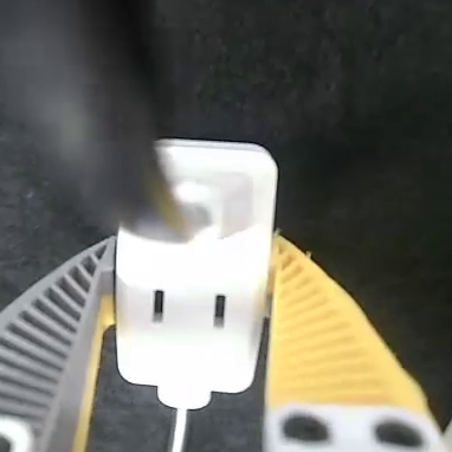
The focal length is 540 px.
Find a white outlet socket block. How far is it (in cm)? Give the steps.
Position in the image: (189, 297)
Edge pixels: (177, 407), (204, 143)
Apparent size = √((204 - 177)² + (407 - 143)²) = 265 px
Physical size ≈ 5.9 cm
Distance = focal length × physical size / apparent size = 540 × 5.9 / 265 = 12.0 cm
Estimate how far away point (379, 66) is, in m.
0.11
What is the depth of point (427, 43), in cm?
10.4
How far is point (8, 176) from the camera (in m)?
0.12
